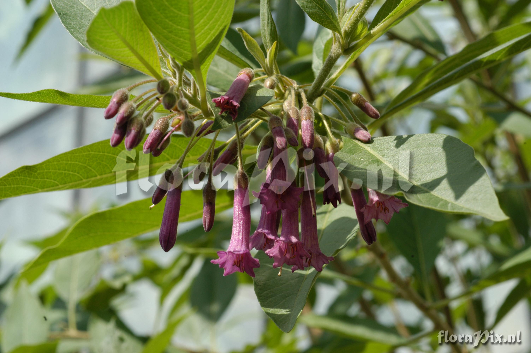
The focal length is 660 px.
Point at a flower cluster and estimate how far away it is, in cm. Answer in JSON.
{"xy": [272, 157], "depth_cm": 23.0}
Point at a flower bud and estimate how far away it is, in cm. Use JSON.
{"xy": [208, 205], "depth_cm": 23.9}
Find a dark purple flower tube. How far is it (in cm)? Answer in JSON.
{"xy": [239, 234], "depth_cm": 23.9}
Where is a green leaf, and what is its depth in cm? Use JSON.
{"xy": [123, 225], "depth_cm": 28.6}
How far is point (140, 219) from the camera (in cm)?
28.7
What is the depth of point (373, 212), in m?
0.23
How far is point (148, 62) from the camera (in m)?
0.22
